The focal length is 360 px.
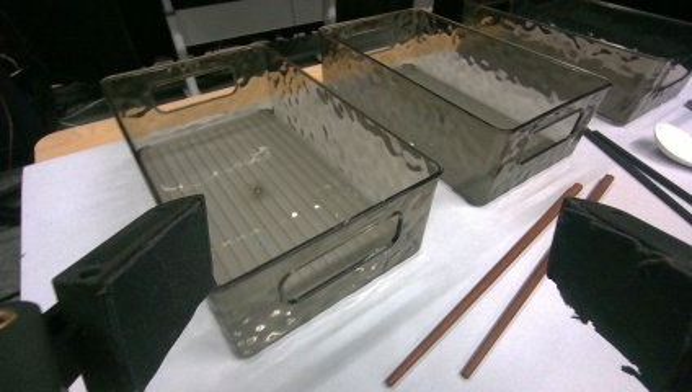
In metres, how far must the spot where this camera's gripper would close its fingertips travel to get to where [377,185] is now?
0.178

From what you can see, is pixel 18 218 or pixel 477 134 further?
pixel 18 218

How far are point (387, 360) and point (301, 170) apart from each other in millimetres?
186

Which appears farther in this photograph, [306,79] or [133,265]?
[306,79]

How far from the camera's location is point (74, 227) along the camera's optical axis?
0.931 ft

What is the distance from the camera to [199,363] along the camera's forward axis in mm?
209

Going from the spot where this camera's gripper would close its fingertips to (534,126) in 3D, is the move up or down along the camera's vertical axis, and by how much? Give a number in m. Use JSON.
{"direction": "up", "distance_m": 0.061}

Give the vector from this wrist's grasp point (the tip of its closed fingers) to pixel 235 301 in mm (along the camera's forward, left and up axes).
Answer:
(55, 62, -42)

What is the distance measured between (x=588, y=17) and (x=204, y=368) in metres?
0.641

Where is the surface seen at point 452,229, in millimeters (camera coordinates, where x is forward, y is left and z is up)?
(286, -86, -26)

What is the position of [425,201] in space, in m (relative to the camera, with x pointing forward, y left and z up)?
(0.226, -0.050, -0.003)

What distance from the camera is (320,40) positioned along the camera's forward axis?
40.4 cm

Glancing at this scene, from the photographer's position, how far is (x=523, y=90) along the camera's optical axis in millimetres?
385

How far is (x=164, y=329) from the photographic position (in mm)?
71

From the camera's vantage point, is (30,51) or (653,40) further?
(30,51)

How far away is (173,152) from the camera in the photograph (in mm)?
353

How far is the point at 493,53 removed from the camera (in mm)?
397

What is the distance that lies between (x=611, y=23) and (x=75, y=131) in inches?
28.13

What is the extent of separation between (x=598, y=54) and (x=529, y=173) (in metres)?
0.186

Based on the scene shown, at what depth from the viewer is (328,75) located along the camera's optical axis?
1.388 ft

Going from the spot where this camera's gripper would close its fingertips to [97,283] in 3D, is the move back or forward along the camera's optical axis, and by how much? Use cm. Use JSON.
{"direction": "back", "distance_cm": 5.9}

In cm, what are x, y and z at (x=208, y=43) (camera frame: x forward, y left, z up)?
(159.9, 62.7, 69.6)

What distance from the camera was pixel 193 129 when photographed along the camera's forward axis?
0.378 metres

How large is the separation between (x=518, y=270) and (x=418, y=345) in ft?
0.324

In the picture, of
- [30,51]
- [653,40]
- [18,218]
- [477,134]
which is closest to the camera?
[477,134]

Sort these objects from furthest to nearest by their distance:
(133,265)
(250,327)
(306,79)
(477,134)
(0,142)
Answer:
1. (0,142)
2. (306,79)
3. (477,134)
4. (250,327)
5. (133,265)

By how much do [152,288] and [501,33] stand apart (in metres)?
0.525
